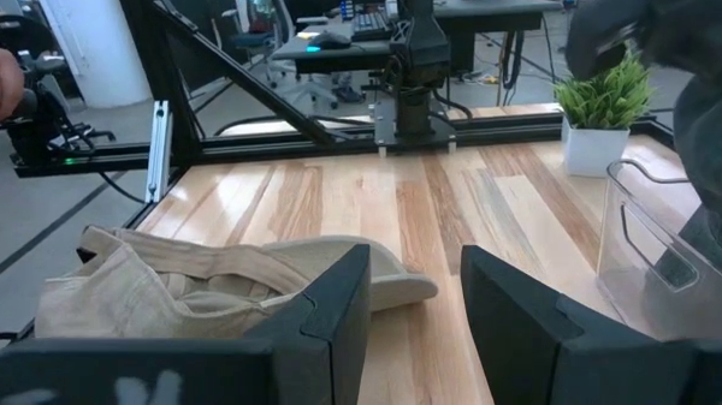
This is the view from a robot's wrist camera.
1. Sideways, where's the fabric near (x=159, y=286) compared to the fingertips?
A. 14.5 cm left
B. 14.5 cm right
A
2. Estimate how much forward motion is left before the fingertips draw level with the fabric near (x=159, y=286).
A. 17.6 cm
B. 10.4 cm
B
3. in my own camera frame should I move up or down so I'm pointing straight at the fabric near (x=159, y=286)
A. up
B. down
B
